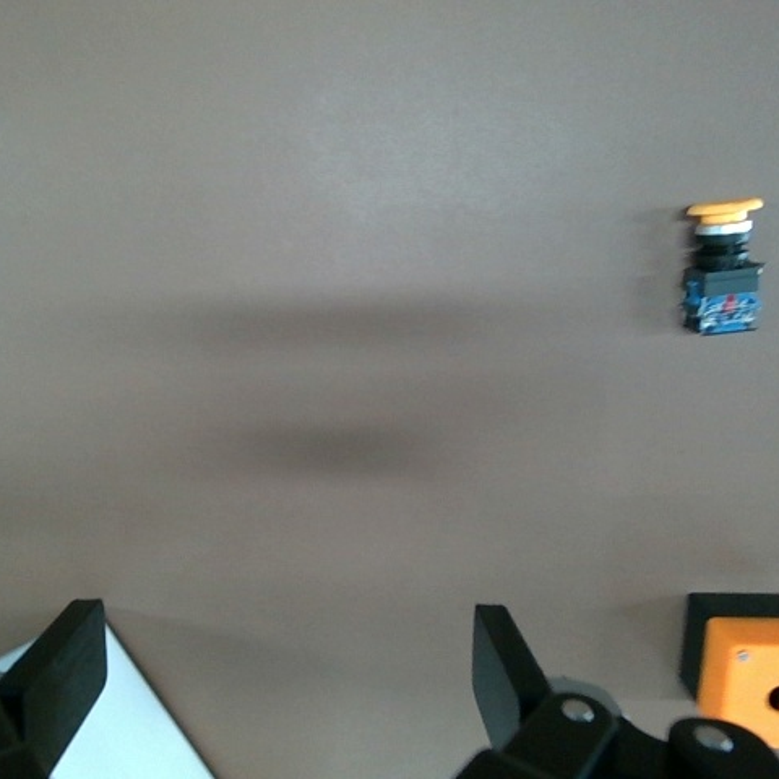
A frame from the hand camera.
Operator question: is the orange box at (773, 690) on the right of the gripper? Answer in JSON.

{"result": true}

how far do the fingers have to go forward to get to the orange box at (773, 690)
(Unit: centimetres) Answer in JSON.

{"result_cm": 23.4}

